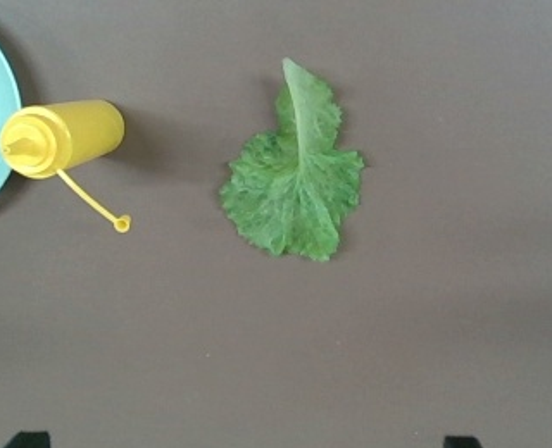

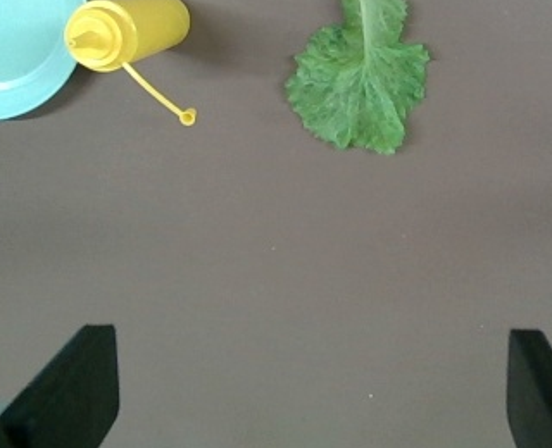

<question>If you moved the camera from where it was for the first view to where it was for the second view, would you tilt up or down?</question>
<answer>down</answer>
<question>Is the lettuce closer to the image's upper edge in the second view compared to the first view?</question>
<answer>yes</answer>
